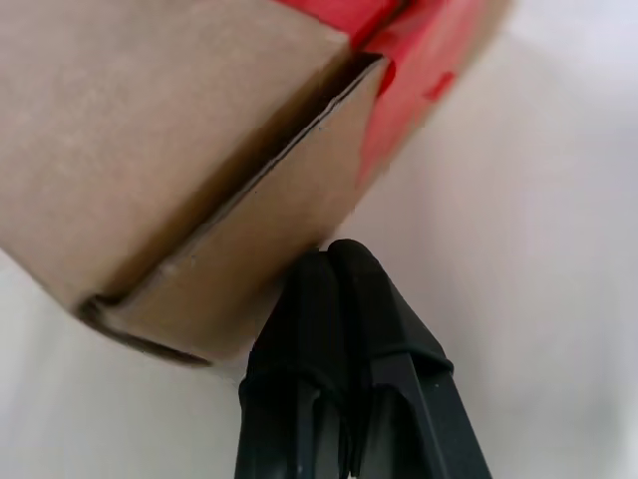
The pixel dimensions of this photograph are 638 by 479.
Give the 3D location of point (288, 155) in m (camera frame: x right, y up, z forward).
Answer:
(-0.004, 0.012, 0.059)

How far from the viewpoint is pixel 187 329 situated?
0.216 feet

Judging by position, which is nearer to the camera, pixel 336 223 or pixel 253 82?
pixel 253 82

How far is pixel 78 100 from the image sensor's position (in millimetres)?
62

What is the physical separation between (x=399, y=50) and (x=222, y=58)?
0.03 m

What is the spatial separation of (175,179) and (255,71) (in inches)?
0.83

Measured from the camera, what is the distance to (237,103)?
0.06 metres

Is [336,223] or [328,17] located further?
[336,223]

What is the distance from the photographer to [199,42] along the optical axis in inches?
2.47

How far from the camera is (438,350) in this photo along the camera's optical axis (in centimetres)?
6.3

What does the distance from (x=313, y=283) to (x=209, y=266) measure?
0.02 metres

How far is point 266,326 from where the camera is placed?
0.205ft

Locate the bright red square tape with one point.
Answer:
[419,51]

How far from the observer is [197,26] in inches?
2.48

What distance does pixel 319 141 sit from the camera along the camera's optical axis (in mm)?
63

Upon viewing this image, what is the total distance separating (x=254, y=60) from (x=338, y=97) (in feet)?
0.05

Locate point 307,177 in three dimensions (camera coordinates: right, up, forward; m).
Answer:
(-0.001, 0.010, 0.066)
